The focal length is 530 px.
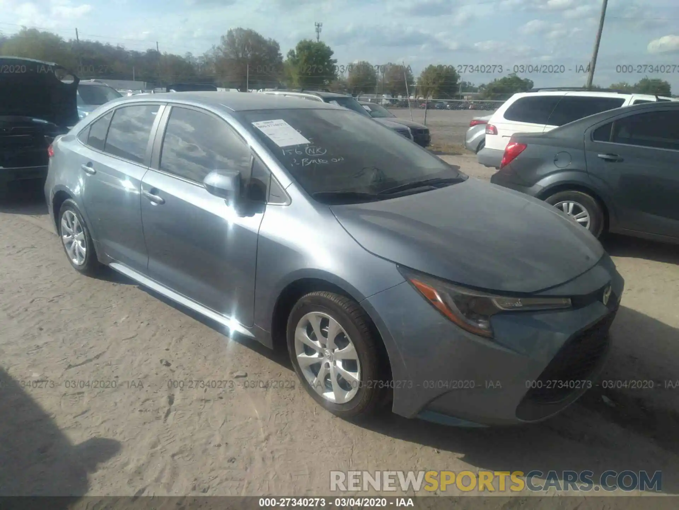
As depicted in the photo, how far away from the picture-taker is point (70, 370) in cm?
345

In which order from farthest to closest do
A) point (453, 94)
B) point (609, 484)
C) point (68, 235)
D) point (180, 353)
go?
1. point (453, 94)
2. point (68, 235)
3. point (180, 353)
4. point (609, 484)

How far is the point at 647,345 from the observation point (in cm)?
383

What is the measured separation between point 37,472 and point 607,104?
9047 millimetres

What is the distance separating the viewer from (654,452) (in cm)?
278

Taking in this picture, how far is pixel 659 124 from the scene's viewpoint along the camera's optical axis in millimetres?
5473

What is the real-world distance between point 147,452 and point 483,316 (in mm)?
1832

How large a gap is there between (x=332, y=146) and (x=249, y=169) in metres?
0.60

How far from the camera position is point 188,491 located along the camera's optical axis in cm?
249

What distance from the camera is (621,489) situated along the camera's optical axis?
253 centimetres

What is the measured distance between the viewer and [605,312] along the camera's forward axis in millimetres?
2709

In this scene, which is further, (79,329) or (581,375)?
(79,329)

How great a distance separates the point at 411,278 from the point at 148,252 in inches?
88.1

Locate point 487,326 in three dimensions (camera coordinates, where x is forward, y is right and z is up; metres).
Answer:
(2.41, 0.68, -0.32)

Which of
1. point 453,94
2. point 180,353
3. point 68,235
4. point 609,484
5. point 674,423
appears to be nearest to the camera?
point 609,484

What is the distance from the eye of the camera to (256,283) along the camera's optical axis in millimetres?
3125

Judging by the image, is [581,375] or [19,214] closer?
[581,375]

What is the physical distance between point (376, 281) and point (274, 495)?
1.11 m

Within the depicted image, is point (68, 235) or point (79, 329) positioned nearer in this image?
point (79, 329)

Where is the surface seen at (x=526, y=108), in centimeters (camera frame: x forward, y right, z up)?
(908, 320, 250)

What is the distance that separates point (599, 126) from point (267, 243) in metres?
4.40

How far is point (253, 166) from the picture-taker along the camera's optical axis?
3.23 m

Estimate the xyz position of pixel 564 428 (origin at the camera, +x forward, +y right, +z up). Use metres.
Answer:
(2.94, 1.25, -0.96)
